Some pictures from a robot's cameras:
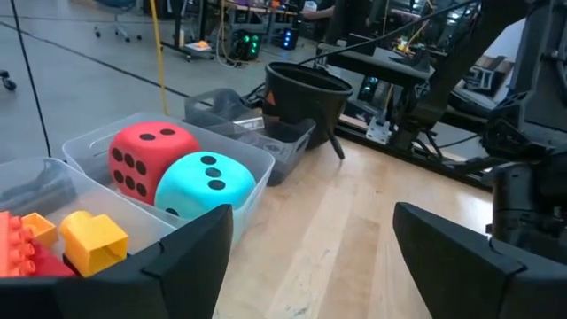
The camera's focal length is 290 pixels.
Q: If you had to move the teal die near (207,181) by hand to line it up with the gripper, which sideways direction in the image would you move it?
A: right
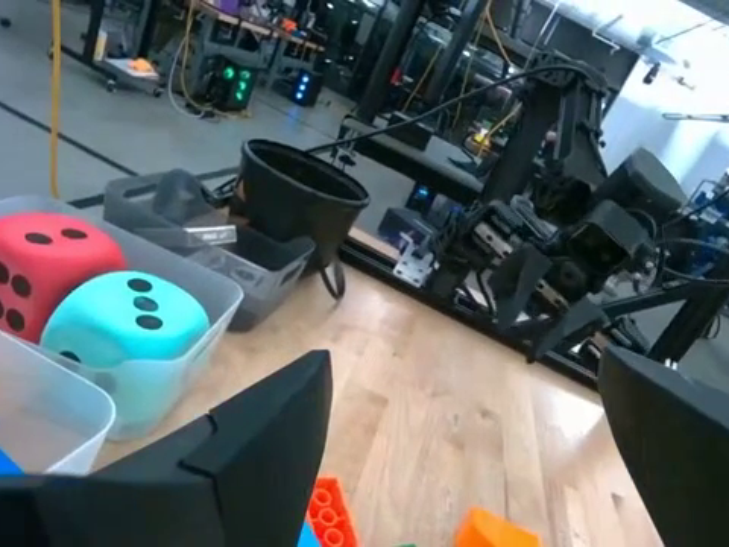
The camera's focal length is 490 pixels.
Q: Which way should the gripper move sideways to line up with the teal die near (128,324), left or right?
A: left
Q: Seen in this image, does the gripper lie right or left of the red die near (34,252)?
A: right
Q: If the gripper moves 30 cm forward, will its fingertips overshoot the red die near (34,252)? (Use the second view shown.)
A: yes
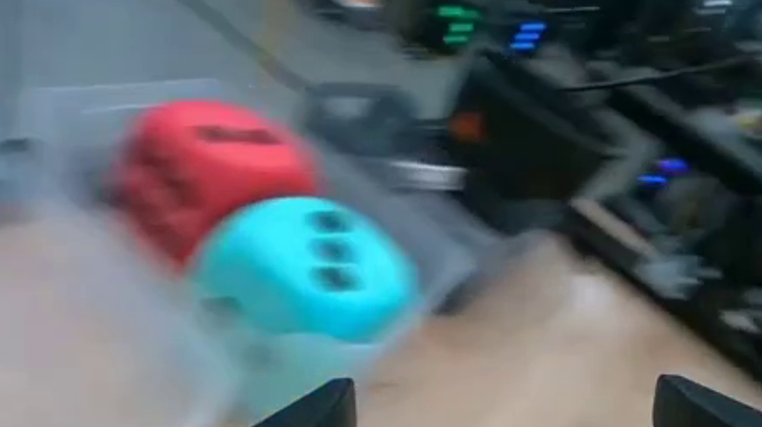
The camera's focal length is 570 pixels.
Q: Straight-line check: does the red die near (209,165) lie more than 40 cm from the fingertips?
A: no
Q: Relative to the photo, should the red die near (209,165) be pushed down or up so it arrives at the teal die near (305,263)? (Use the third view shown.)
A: down
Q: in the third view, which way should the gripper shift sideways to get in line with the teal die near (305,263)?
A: left
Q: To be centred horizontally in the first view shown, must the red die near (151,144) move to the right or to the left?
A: right
